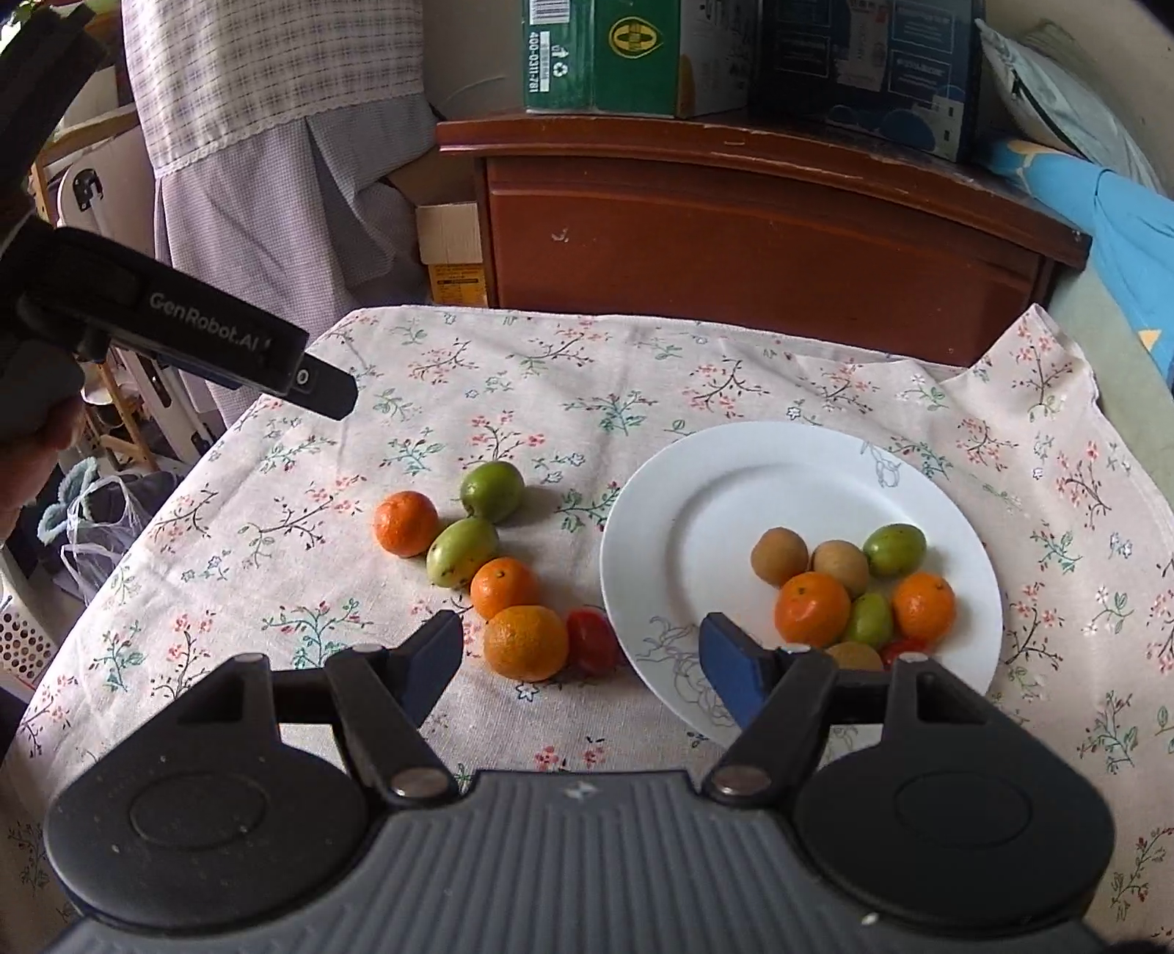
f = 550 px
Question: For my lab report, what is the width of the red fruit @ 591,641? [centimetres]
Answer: It's about 1.9 cm across.

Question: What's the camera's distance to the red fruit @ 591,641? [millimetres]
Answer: Roughly 210 mm.

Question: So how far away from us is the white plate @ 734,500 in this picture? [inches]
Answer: Close to 10.9 in.

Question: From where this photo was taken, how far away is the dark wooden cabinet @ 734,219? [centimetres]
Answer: Looks like 33.8 cm.

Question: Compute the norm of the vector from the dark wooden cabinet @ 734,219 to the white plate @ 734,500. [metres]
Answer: It's about 0.206 m.

